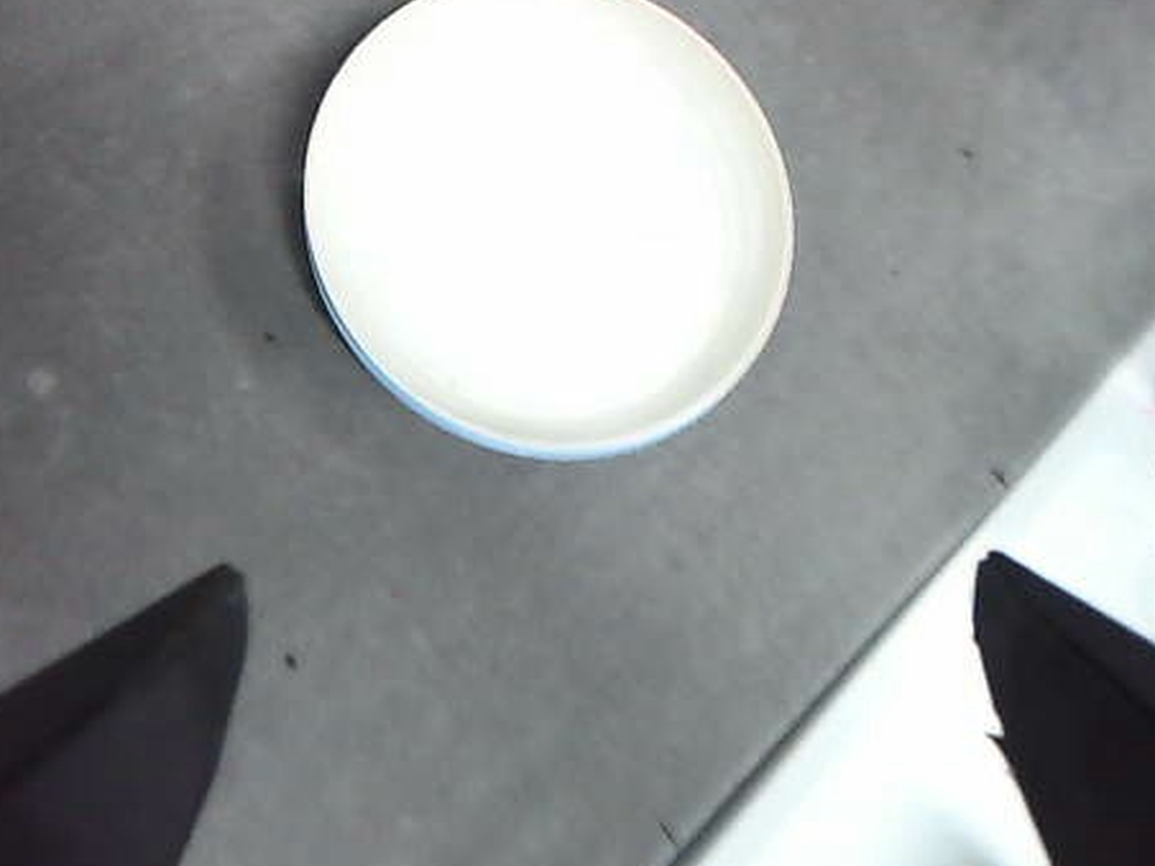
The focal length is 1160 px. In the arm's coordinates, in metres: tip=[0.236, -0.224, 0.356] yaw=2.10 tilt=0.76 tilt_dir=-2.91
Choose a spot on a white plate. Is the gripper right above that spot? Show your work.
White plate: at (553, 215)
Going straight down, the gripper lands at: (374, 702)
Offset right in the picture ~ 0.059 m
Offset up in the picture ~ 0.196 m
Picture right, in the arm's axes = (cos(yaw), sin(yaw)) = (cos(2.10), sin(2.10)) = (-0.505, 0.863)
Picture up, in the arm's axes = (-sin(yaw), cos(yaw)) = (-0.863, -0.505)
Move = offset right * picture right + offset up * picture up = 0.059 * (-0.505, 0.863) + 0.196 * (-0.863, -0.505) = (-0.199, -0.048) m
New position = tip + move = (0.236, -0.224) + (-0.199, -0.048) = (0.037, -0.272) m
Length of the move = sqrt((-0.199)**2 + (-0.048)**2) = 0.205 m
Lined up (within 0.02 m)? 0.205 >= 0.02, so no
